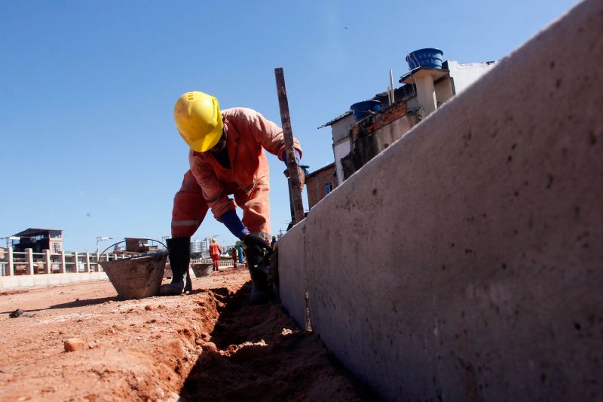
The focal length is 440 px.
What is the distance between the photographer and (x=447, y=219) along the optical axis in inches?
42.4

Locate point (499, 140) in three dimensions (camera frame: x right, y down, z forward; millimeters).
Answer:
(400, -122, 890)

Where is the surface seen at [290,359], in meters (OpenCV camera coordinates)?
(-0.06, 0.90, 2.49)

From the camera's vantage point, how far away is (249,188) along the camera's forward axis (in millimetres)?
5535

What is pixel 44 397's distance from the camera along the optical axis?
1.63 m

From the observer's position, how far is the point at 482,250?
0.96 metres

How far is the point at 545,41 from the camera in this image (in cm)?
80

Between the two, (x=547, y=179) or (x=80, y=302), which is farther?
(x=80, y=302)

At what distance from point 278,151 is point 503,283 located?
14.7 ft

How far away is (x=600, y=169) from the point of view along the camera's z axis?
69 centimetres

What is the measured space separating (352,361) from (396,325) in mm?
596

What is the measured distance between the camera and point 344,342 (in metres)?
2.05

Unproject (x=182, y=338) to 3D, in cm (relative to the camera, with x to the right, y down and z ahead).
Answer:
(-79, 91, 292)

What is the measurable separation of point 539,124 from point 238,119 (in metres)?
4.70

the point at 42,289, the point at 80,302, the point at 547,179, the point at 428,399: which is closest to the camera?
the point at 547,179

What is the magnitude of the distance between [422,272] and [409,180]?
0.26 meters

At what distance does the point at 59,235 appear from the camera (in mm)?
35094

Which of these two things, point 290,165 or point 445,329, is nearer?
point 445,329

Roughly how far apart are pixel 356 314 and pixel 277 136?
145 inches

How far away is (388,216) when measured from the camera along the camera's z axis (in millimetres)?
1428

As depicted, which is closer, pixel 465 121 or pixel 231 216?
pixel 465 121

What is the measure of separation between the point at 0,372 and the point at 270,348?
1375 mm

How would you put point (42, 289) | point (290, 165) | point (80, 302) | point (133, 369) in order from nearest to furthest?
point (133, 369), point (290, 165), point (80, 302), point (42, 289)
